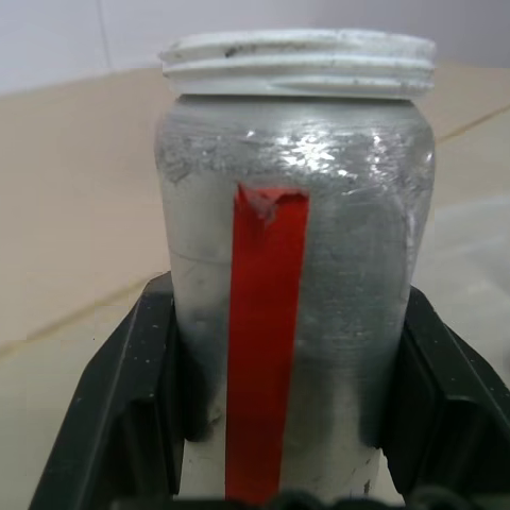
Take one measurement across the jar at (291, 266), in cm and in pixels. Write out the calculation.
Physical size ≈ 3.7 cm
Edges: (171, 266), (413, 266)
Size in pixels = 413 − 171 = 242 px
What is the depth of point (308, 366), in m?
0.062
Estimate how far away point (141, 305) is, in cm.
7.3
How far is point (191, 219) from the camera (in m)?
0.062
